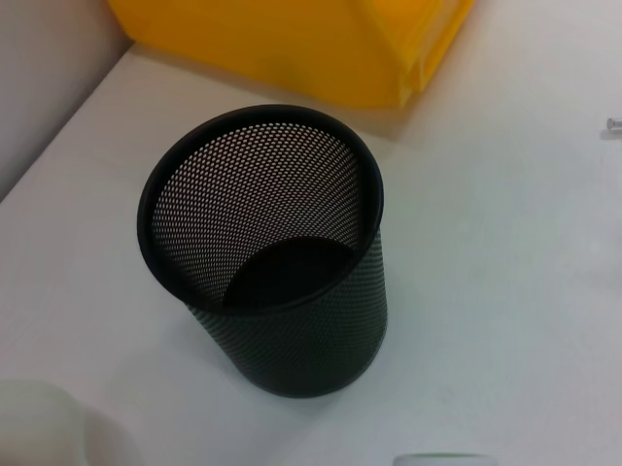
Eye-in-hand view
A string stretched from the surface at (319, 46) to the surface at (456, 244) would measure 12cm.
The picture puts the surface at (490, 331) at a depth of 27cm.
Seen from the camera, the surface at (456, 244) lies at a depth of 29cm.
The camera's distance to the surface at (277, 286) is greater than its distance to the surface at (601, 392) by 4cm.
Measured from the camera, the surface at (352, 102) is 33cm away.
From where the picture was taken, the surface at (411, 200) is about 31cm away.
